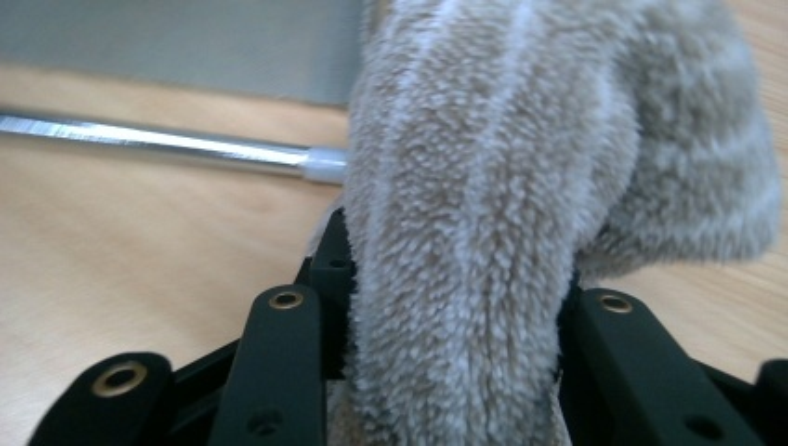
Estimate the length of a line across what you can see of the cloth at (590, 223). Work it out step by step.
True size ≈ 8.3 cm
Endpoints: (348, 223), (777, 223)
Size in the image = 777 - 348 = 429 px
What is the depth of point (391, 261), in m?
0.070
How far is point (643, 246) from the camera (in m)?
0.080
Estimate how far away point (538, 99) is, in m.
0.068
